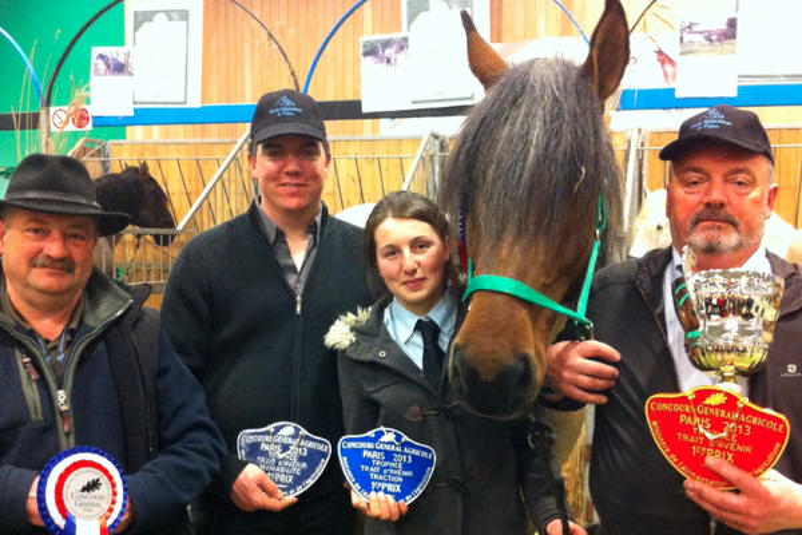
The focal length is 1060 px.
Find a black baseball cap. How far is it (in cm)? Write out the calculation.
Pixel: (721, 131)
Edges: (663, 147), (765, 129)
Apparent span = sqrt((765 - 663)^2 + (147 - 129)^2) = 104 px
Real span ≈ 19.2 cm
Depth = focal length * real span / apparent span = 1060 * 19.2 / 104 = 195.7 cm
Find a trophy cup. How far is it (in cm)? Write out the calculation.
Pixel: (721, 353)
Edges: (713, 484), (729, 270)
Apparent span = sqrt((729 - 713)^2 + (484 - 270)^2) = 215 px
Real span ≈ 35.4 cm
Depth = focal length * real span / apparent span = 1060 * 35.4 / 215 = 174.5 cm
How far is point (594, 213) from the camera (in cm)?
205.3
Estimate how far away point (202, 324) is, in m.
2.588
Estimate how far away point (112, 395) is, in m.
2.243
